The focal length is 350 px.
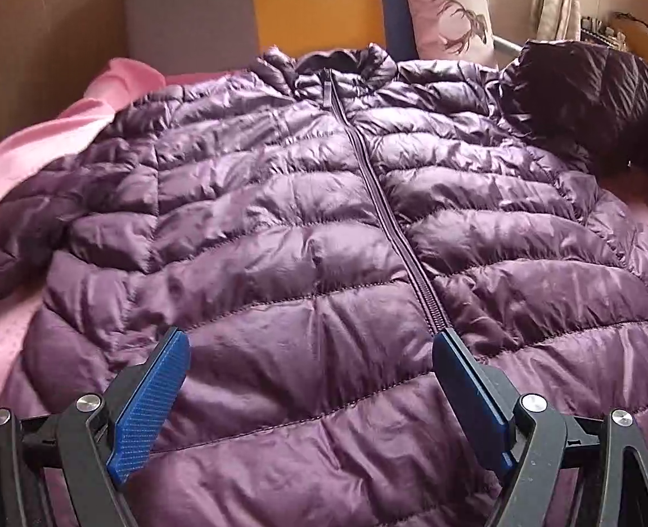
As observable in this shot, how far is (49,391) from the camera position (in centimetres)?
11.5

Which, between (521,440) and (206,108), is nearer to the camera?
(521,440)

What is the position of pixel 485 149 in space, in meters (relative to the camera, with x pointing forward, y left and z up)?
(0.258, -0.135, 0.093)

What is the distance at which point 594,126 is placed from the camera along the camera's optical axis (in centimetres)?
25.7

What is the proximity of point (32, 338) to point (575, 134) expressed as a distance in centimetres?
46.1

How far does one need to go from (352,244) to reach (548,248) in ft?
0.37

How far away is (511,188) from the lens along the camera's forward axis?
0.693 ft

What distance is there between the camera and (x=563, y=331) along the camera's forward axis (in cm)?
13.4

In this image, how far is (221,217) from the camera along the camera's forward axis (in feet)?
0.64

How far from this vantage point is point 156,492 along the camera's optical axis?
94 mm

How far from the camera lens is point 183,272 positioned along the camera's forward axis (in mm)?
169

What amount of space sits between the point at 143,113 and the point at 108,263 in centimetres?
17.3

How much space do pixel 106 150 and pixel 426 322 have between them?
10.48 inches

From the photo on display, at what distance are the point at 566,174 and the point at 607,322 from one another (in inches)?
5.99

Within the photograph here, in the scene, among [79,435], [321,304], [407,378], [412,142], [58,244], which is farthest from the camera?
[412,142]

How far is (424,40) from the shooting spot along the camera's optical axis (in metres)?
0.83

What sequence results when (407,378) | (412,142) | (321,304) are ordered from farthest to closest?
(412,142) > (321,304) > (407,378)

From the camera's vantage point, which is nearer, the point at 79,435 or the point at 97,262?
the point at 79,435

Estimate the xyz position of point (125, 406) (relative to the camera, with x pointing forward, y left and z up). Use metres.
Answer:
(0.072, 0.049, -0.037)

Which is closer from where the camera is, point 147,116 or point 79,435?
point 79,435

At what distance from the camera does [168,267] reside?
0.571ft

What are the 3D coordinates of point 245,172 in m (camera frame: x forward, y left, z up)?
(0.228, 0.053, 0.062)

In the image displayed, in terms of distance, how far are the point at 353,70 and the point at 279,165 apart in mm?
228
